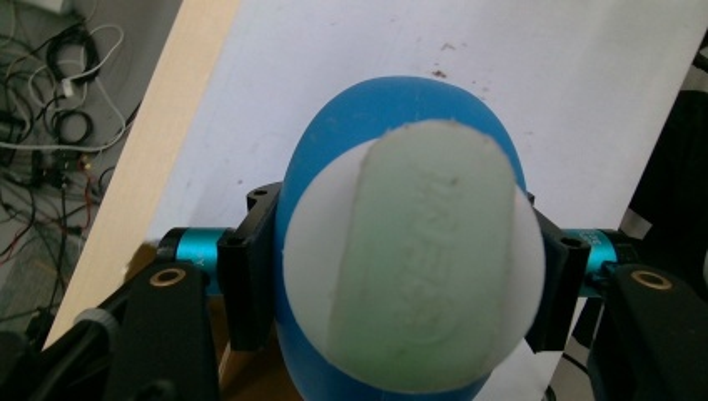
<question>Which of the surface at (12, 258) or the pale cap at (418, 268) is the shorter distance from the camera? Tell me briefly.</question>
<answer>Closer: the pale cap at (418, 268)</answer>
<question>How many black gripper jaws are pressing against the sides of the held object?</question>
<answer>There are two black gripper jaws.</answer>
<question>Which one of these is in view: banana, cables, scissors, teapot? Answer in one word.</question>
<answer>Cables</answer>
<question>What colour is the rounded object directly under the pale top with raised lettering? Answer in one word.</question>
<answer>Blue</answer>
